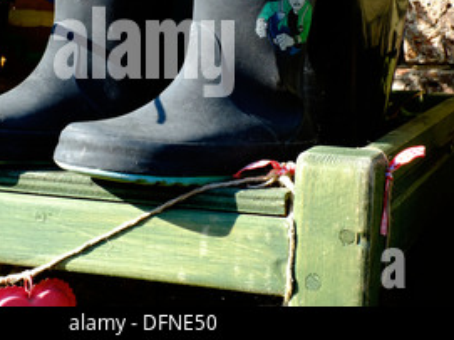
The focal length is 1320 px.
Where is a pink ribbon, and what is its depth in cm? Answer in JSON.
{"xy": [389, 173], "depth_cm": 96.6}
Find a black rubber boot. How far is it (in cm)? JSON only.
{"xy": [225, 59], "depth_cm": 104.3}
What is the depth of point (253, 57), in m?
1.045
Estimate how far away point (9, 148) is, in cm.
105.1
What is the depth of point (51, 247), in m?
1.010
